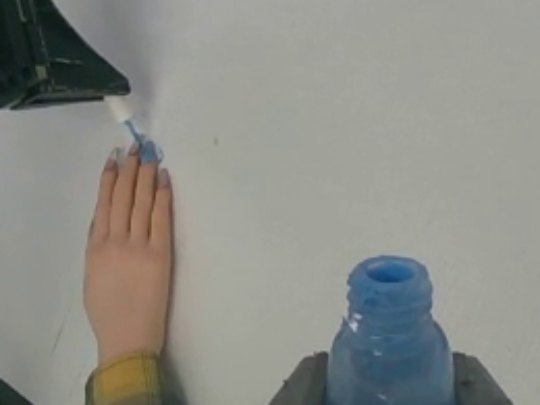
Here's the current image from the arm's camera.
Prompt: Ranking the spot at pixel column 412, row 295 and the spot at pixel column 260, row 208 by distance from the camera, which comes out farther?
Response: spot at pixel column 260, row 208

Prompt: How far away from the viewer does the spot at pixel column 349, row 389 sit, in inches? Digits only.
Response: 4

Prompt: Is the spot at pixel column 277, row 295 more remote from the camera than the spot at pixel column 430, row 329?
Response: yes

Prompt: How far away does the spot at pixel column 202, row 175 sit from the point where this was shot, in inches? Digits only.
Response: 26

